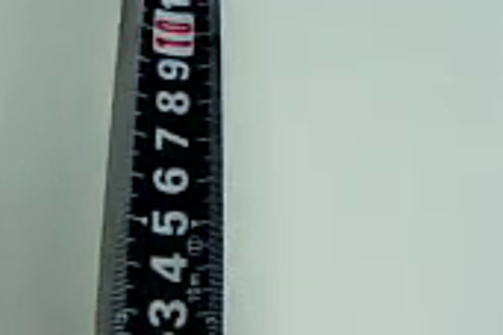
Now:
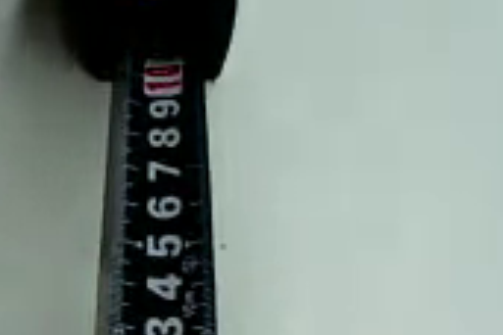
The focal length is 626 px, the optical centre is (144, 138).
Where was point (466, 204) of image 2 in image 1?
out of view
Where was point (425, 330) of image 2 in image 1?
out of view
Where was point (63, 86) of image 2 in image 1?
out of view
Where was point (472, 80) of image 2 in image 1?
out of view
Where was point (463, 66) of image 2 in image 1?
out of view
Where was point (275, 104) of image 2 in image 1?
out of view
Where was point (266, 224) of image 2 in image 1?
out of view
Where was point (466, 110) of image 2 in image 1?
out of view
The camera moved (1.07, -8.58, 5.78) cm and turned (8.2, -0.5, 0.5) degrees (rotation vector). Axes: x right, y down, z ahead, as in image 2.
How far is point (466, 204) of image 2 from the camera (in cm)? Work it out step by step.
In image 1: out of view, so can't triangulate
Depth ~ 15.3 cm
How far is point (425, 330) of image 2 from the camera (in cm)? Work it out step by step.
In image 1: out of view, so can't triangulate
Depth ~ 13.6 cm
